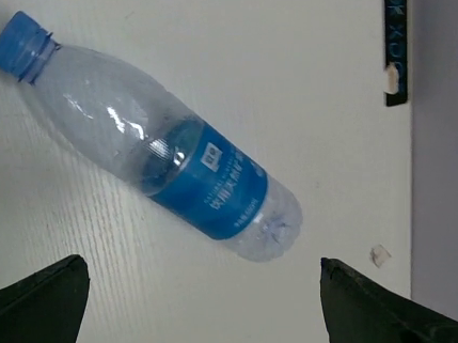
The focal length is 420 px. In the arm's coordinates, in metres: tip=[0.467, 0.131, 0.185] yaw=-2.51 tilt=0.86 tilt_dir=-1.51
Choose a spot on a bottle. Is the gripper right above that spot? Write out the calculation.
Bottle: at (114, 113)
Spot straight below the gripper: (82, 202)
Error right in the picture ≈ 0.009 m
Error up in the picture ≈ 0.058 m
Picture right, in the arm's axes = (cos(yaw), sin(yaw)) = (cos(-2.51), sin(-2.51)) = (-0.807, -0.590)
Picture up, in the arm's axes = (-sin(yaw), cos(yaw)) = (0.590, -0.807)
Move = error right · picture right + error up · picture up = 0.009 · (-0.807, -0.590) + 0.058 · (0.590, -0.807) = (0.027, -0.052) m
Target = tip + move = (0.467, 0.131) + (0.027, -0.052) = (0.494, 0.079) m
Length of the move = √(0.027² + (-0.052)²) = 0.059 m
Lined up (within 0.02 m)? 0.059 ≥ 0.02, so no
